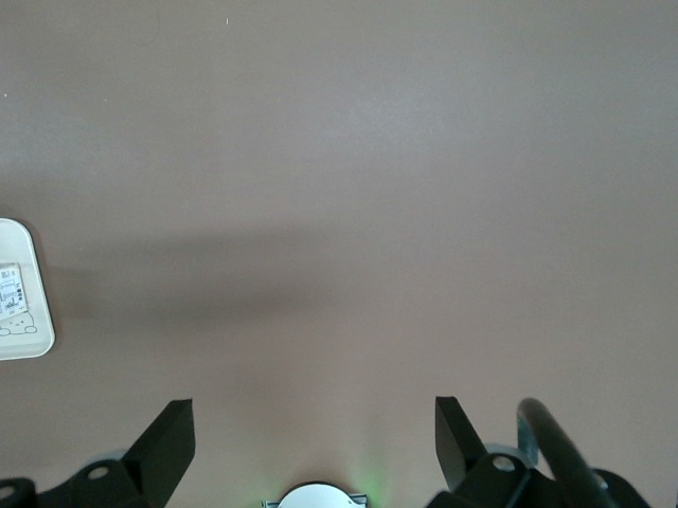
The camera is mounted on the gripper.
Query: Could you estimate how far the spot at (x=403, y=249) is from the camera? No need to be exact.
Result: about 0.64 m
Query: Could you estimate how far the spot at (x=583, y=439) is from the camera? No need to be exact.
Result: about 0.73 m
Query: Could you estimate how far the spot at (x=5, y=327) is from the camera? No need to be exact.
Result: about 0.63 m
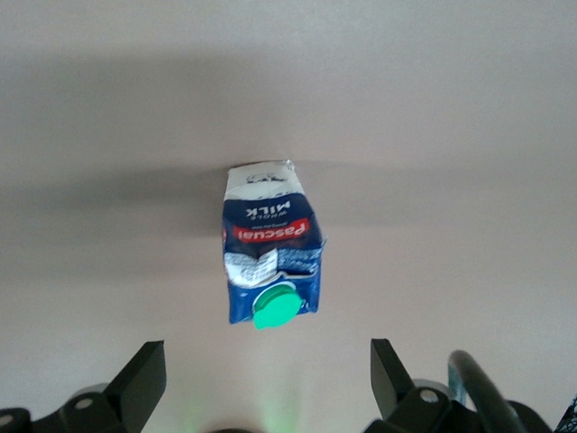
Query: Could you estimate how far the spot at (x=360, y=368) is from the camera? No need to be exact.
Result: about 0.58 m
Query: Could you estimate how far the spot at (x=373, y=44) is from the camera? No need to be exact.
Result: about 0.35 m
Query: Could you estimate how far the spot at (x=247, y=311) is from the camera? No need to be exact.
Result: about 0.23 m
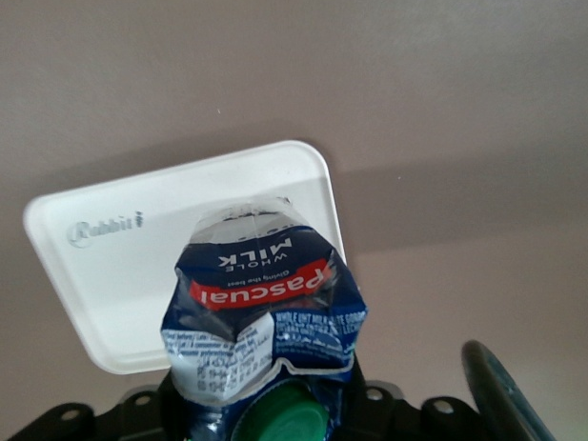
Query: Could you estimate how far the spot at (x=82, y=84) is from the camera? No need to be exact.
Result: about 0.32 m
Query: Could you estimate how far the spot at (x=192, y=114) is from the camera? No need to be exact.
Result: about 0.33 m
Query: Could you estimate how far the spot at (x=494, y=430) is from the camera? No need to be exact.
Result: about 0.09 m
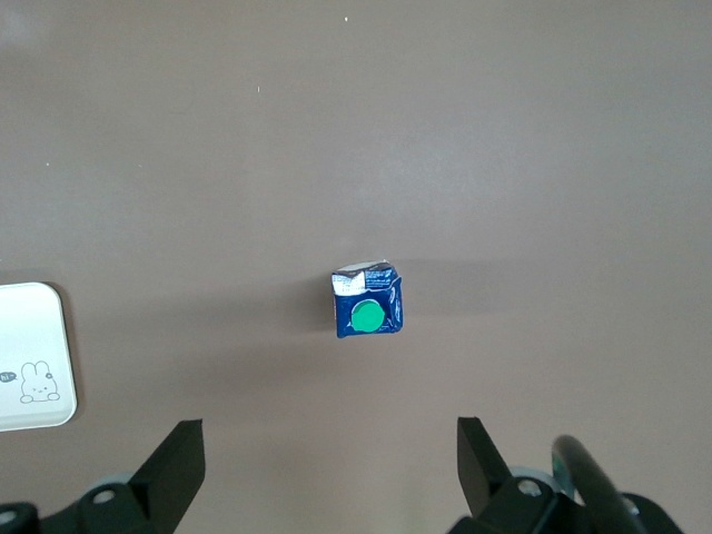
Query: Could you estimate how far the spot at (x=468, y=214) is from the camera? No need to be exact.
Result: about 0.63 m
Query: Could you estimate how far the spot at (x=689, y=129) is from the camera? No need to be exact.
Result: about 0.61 m
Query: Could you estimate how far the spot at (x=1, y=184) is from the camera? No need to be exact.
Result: about 0.62 m
